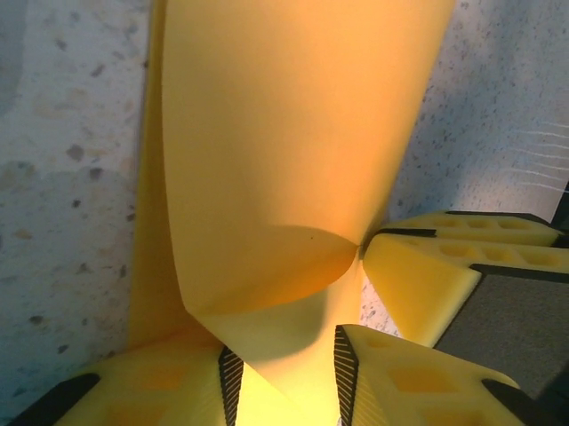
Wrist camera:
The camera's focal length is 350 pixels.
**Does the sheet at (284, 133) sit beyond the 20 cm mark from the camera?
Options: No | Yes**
No

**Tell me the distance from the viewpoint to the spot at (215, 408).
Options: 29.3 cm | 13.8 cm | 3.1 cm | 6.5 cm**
6.5 cm

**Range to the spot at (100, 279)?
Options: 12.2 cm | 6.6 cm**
6.6 cm

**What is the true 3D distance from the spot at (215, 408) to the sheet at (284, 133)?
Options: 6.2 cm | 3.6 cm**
6.2 cm

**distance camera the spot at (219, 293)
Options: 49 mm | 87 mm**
87 mm

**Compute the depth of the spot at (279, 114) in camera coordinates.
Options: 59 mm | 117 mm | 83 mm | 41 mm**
83 mm

